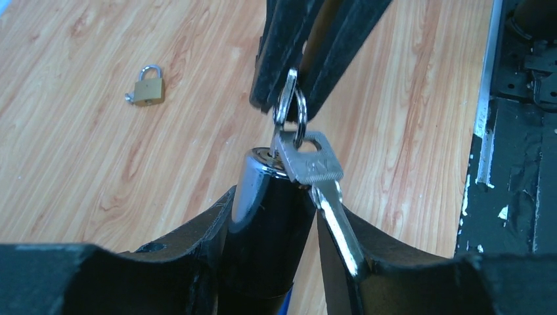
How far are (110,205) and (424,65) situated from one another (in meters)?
0.40

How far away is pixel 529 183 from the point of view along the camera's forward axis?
0.28m

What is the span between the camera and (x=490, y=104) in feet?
1.01

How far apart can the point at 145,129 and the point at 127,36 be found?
158 mm

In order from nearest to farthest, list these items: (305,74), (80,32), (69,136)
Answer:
(305,74)
(69,136)
(80,32)

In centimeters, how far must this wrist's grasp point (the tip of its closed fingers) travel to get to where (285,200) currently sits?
7.3

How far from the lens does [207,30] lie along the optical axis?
38.9 cm

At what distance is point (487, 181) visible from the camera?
283 mm

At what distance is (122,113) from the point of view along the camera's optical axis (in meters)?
0.36

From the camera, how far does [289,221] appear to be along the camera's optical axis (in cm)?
7.9

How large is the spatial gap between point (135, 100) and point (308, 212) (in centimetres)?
34.6

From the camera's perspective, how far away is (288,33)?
0.215 ft

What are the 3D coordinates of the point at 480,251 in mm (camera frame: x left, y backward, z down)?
(-185, -264, 86)

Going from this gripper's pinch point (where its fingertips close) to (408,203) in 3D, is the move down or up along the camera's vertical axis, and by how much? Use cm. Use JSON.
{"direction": "down", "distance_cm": 2.6}

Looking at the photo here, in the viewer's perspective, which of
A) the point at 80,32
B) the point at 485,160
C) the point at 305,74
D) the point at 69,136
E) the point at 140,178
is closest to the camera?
the point at 305,74

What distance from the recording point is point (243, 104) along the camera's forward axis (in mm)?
346

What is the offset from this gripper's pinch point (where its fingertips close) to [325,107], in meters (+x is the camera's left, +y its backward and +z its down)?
(-0.050, -0.182, -0.078)

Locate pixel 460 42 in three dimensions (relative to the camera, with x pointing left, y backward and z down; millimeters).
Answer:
(-212, -337, -142)

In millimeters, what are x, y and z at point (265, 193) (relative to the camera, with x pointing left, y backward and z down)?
(5, -77, 9)

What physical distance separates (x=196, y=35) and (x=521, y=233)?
0.44 m

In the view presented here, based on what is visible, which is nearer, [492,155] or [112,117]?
[492,155]

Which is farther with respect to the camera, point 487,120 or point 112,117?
point 112,117

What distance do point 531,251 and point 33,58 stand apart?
25.88 inches

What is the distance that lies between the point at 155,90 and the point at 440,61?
0.35 metres

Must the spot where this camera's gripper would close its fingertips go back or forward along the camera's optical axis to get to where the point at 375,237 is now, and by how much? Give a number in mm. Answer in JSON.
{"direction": "back", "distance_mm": 70}

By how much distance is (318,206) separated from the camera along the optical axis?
0.224 feet

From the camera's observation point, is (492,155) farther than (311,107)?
Yes
